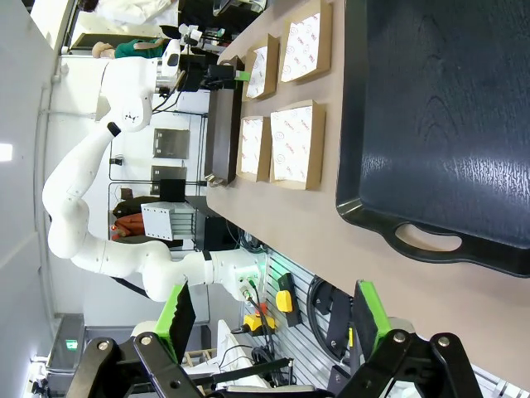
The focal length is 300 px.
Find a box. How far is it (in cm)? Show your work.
Pixel: (299, 123)
Edge pixels: (297, 188), (298, 103)
Size in the image = sqrt((298 - 297)**2 + (188 - 103)**2) = 85 px
Physical size ~ 15.2 cm
Distance from the camera = focal length * physical size / size in the image = 300 * 15.2 / 85 = 53.6 cm
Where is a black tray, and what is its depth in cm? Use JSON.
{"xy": [435, 136], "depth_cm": 28.1}
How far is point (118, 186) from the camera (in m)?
3.744
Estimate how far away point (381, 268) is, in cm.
35.9
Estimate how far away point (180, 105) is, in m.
3.947
